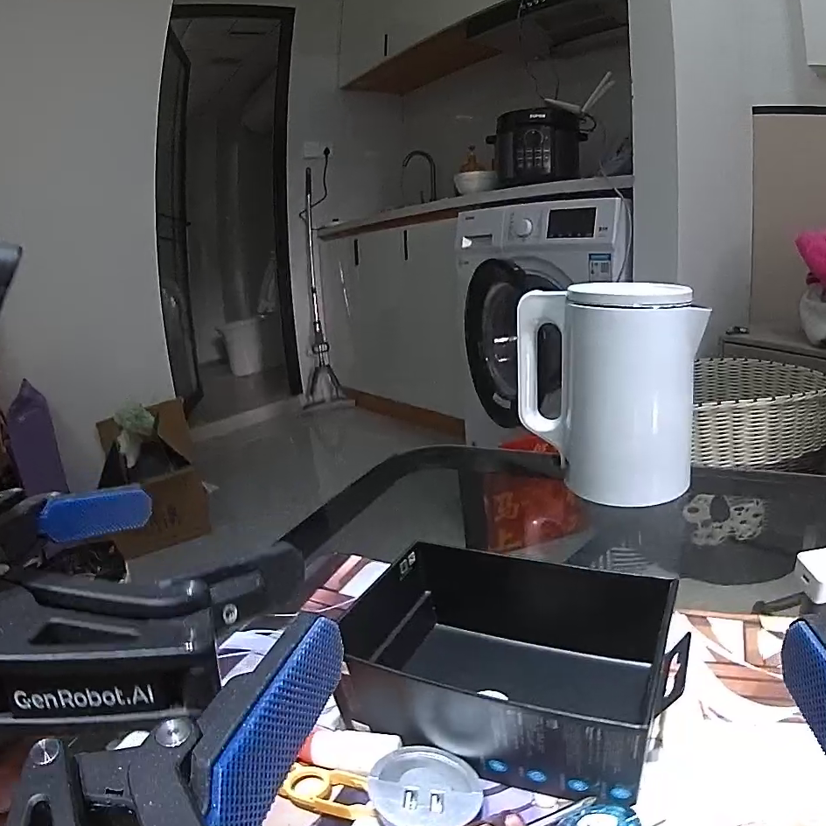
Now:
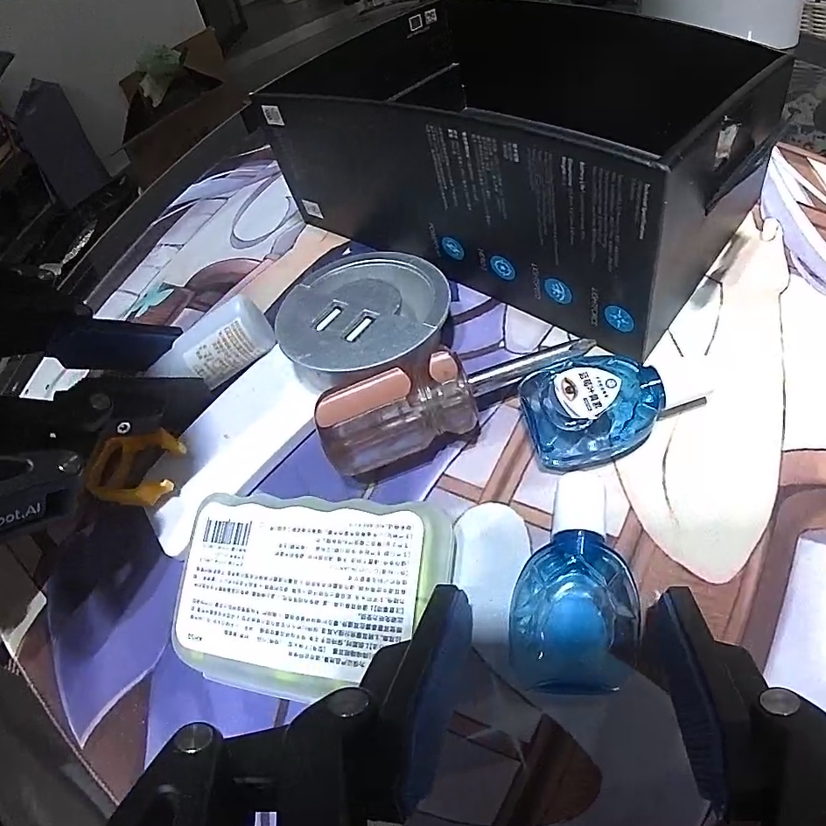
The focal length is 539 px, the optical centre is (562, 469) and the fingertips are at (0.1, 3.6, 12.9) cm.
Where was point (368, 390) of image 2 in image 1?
out of view
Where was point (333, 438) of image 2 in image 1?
out of view
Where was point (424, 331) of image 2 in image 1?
[477, 801]
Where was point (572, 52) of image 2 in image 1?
[529, 591]
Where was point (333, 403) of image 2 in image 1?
out of view
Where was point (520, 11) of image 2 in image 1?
[480, 559]
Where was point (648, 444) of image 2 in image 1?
out of view
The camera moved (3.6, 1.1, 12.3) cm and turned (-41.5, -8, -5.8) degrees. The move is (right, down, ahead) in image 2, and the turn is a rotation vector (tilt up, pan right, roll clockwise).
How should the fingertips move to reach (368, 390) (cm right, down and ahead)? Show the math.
Same point in image 1: out of view, so can't triangulate
Depth: about 13.6 cm
Right of the camera: about -5.2 cm
Down from the camera: about -2.1 cm
Offset = (right, down, depth) - fingertips = (-5.2, -2.1, 13.6) - (0.1, 3.6, 12.9) = (-5.3, -5.7, 0.7) cm
Would the fingertips close on that exact spot? no
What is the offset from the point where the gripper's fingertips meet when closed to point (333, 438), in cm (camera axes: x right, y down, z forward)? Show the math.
Same point in image 1: out of view, so can't triangulate
Depth: about 13.5 cm
Right of the camera: about -6.1 cm
Down from the camera: about -0.8 cm
Offset = (right, down, depth) - fingertips = (-6.1, -0.8, 13.5) - (0.1, 3.6, 12.9) = (-6.2, -4.4, 0.6) cm
Would the fingertips close on that exact spot? no
